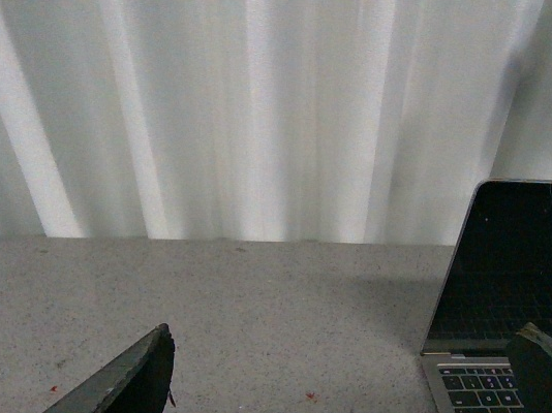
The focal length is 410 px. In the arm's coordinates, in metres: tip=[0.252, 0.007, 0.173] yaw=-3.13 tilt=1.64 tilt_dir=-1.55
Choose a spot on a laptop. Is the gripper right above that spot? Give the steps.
Laptop: pixel (545, 256)
Going straight down, the gripper lands: below the image
Offset right in the image ≈ 0.200 m
Offset up in the image ≈ 0.234 m
Image right, in the arm's axes = (cos(yaw), sin(yaw)) = (cos(-3.13), sin(-3.13)) = (-1.000, -0.012)
Image up, in the arm's axes = (-sin(yaw), cos(yaw)) = (0.012, -1.000)
Move = offset right × image right + offset up × image up = 0.200 × (-1.000, -0.012) + 0.234 × (0.012, -1.000) = (-0.197, -0.236) m
Goal = tip + move = (0.252, 0.007) + (-0.197, -0.236) = (0.055, -0.229) m
Distance to move = √((-0.197)² + (-0.236)²) = 0.307 m
Lined up (within 0.02 m)? 0.307 ≥ 0.02, so no
